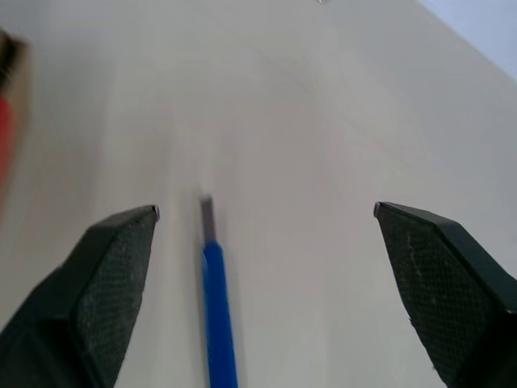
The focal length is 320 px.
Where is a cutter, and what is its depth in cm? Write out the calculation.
Position in the image: (216, 306)
Edge pixels: (204, 293), (226, 291)
Size in the image = sqrt((226 - 204)**2 + (293 - 291)**2) = 22 px
True size ~ 1.2 cm
Depth = focal length * true size / size in the image = 320 * 1.2 / 22 = 17.5 cm
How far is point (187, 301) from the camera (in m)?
0.168
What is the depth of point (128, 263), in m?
0.079
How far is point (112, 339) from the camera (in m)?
0.069
